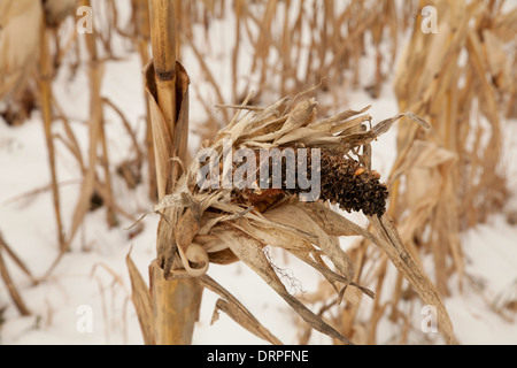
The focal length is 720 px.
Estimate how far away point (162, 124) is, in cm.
51.1
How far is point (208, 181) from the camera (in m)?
0.51
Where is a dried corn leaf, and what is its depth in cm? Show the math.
Location: (141, 301)
Opposite edges: (130, 250), (152, 344)
Size in the image = sqrt((152 - 130)^2 + (344 - 250)^2) = 97 px
Physical size: about 8.7 cm
Distance from the camera = focal length * physical size / size in the image = 720 * 8.7 / 97 = 64.6 cm
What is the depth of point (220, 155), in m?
0.51
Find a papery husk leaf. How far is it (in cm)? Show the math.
Location: (271, 277)
Opposite edges: (226, 230), (345, 343)
Size in the image = sqrt((345 - 226)^2 + (343 - 230)^2) = 164 px
Physical size: about 11.4 cm
Distance from the camera = focal length * physical size / size in the image = 720 * 11.4 / 164 = 50.0 cm
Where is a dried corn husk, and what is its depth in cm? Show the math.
Location: (286, 214)
Opposite edges: (180, 177), (433, 288)
Size in the image = sqrt((433 - 180)^2 + (288 - 177)^2) = 276 px
Physical size: about 19.7 cm
Distance from the camera = focal length * physical size / size in the image = 720 * 19.7 / 276 = 51.4 cm
